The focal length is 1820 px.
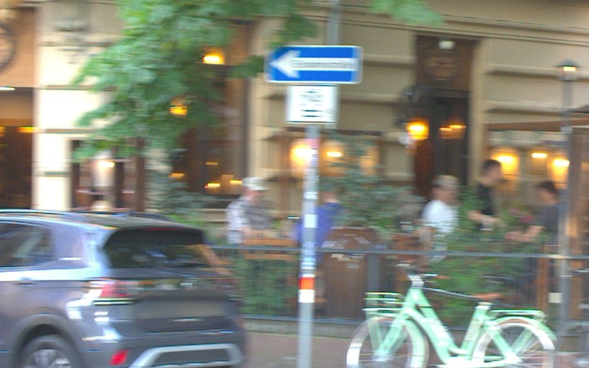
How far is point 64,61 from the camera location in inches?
804

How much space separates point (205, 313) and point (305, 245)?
3.75 metres

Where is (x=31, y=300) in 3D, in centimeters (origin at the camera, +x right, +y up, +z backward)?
(-200, -88, -1387)

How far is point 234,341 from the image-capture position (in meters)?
14.1

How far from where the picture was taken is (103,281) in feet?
44.2

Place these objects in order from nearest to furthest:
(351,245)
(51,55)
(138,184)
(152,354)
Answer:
1. (152,354)
2. (351,245)
3. (138,184)
4. (51,55)

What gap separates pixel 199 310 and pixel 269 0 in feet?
15.5

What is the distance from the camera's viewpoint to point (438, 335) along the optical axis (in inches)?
609

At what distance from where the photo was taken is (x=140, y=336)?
526 inches

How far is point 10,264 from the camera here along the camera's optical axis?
1415 cm

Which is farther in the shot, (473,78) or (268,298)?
(473,78)

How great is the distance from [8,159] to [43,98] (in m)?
4.27

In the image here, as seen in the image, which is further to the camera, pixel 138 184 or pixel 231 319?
pixel 138 184

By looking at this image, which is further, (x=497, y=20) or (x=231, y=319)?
(x=497, y=20)

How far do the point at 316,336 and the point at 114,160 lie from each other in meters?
2.88

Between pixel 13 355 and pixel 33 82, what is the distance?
7138 millimetres

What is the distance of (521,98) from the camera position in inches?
935

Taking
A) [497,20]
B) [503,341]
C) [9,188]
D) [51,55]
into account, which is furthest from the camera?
[9,188]

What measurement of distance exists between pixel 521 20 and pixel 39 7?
21.9 feet

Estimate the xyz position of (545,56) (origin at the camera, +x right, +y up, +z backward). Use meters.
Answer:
(3.30, 1.66, -23.96)

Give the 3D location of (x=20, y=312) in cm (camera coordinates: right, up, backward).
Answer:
(-209, -98, -1395)

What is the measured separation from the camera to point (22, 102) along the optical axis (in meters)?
22.5

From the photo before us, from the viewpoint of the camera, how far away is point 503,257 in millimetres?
15582
